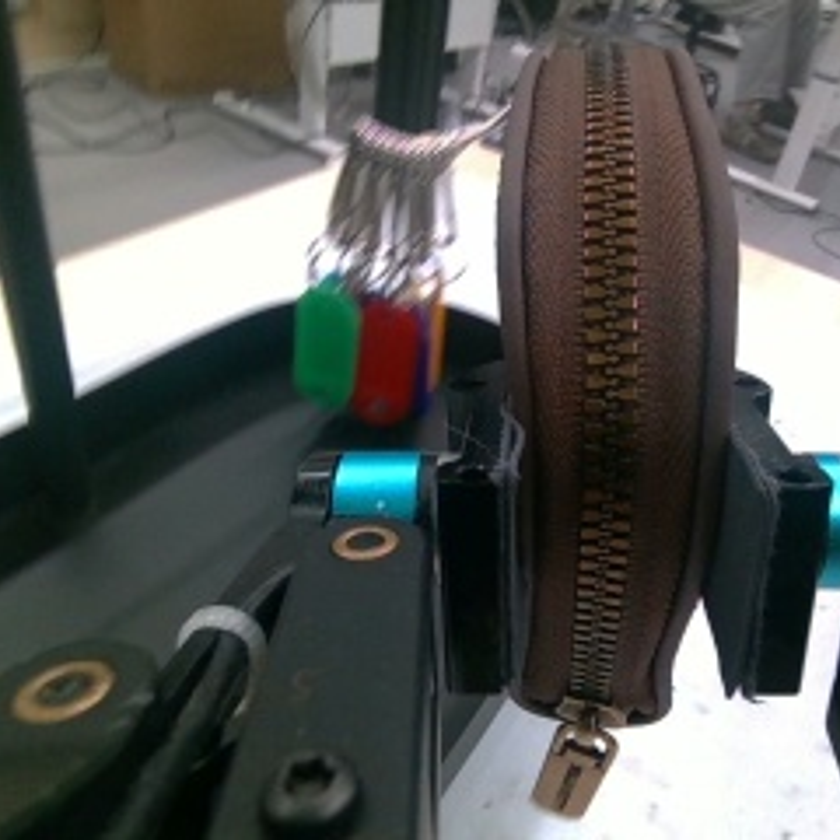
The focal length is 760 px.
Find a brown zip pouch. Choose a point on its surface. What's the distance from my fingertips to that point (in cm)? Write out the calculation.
Where the fingertips would meet: pixel (600, 470), depth ≈ 11.4 cm
Brown zip pouch: pixel (614, 187), depth ≈ 8.5 cm
Ahead = object depth - fingertip depth = 8.5 - 11.4 = -2.9 cm
Right of the fingertips ≈ -0.1 cm
Down from the fingertips ≈ -3.4 cm
Distance = sqrt(ahead^2 + right^2 + down^2) = sqrt((-2.9)^2 + (-0.1)^2 + (-3.4)^2) = 4.5 cm
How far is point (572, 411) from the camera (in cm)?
8.7
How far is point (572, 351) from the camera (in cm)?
8.5
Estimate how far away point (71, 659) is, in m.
0.06
